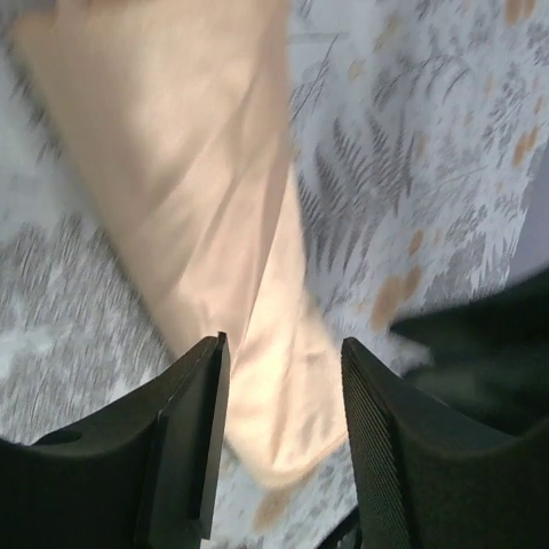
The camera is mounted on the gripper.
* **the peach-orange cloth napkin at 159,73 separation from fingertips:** 9 centimetres
